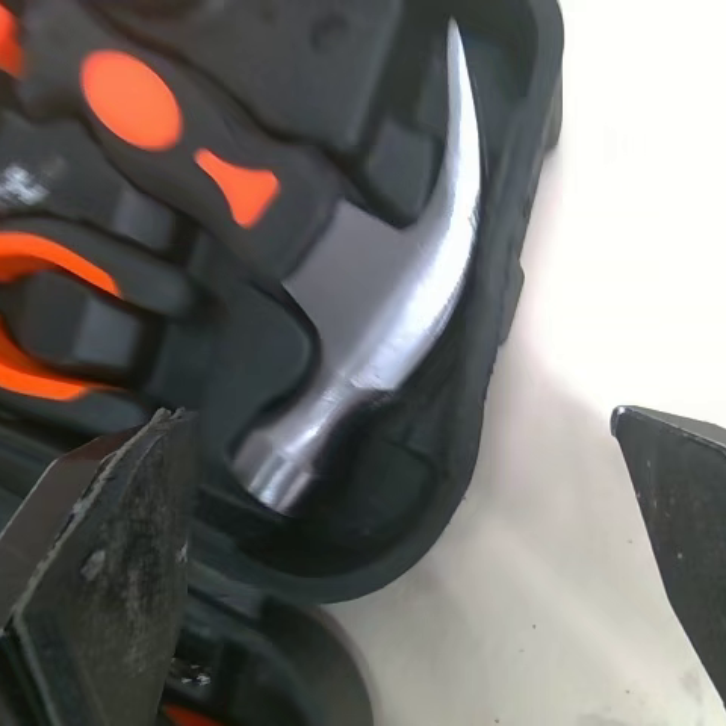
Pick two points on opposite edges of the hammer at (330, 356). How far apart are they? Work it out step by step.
Real span ≈ 8.7 cm
Opposite edges: (247, 487), (477, 129)
Span in pixels = √((477 − 247)² + (487 − 129)²) = 426 px
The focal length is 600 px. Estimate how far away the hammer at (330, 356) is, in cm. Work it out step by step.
Depth = focal length × real span / span in pixels = 600 × 8.7 / 426 = 12.3 cm
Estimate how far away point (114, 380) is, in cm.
14.7
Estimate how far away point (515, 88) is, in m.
0.12
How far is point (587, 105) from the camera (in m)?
0.14
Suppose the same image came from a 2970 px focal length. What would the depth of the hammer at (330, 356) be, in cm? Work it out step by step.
Depth = focal length × real span / span in pixels = 2970 × 8.7 / 426 = 60.7 cm
